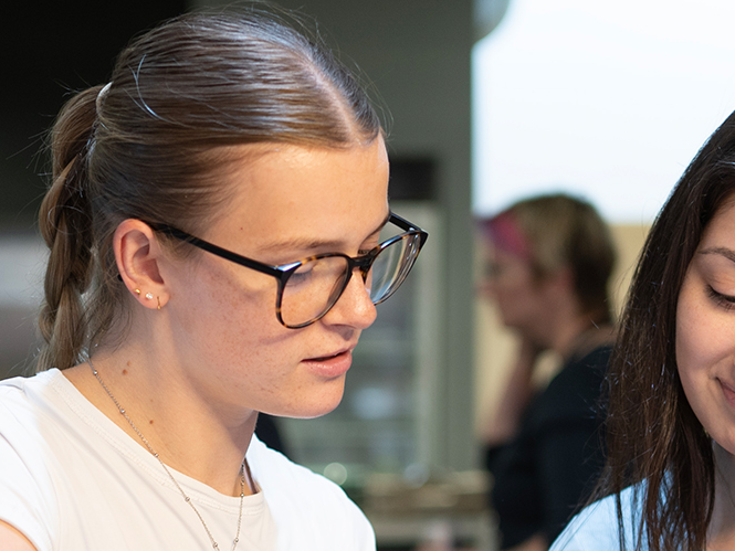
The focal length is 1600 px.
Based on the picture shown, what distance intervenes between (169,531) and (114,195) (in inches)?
10.8

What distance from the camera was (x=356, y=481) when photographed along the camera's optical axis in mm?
5770

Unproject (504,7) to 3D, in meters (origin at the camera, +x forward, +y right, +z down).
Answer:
(6.07, 0.52, -1.00)

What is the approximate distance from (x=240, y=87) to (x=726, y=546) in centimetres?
64

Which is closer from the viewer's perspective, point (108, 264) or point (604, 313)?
point (108, 264)

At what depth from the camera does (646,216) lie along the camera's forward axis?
589cm

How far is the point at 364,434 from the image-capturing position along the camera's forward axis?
6.29 m

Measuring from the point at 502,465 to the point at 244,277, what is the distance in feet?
6.40

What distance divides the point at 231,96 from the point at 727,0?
184 inches

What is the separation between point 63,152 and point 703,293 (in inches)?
22.5

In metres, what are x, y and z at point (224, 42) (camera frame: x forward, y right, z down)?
(1.28, -0.11, -0.18)

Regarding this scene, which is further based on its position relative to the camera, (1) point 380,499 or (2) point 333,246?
(1) point 380,499

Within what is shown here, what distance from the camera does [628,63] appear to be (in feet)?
18.7

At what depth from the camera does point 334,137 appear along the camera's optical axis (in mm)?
1218

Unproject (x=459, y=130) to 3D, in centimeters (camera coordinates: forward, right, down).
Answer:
(637, 36, -57)

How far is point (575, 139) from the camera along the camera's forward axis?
234 inches

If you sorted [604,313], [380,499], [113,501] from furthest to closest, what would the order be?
1. [380,499]
2. [604,313]
3. [113,501]

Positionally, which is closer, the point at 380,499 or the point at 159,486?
the point at 159,486

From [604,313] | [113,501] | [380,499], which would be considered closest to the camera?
[113,501]

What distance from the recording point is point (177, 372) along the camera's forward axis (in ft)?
4.16

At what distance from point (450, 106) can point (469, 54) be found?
8.5 inches

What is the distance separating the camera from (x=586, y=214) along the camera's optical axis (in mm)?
3253

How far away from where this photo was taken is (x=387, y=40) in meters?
6.41
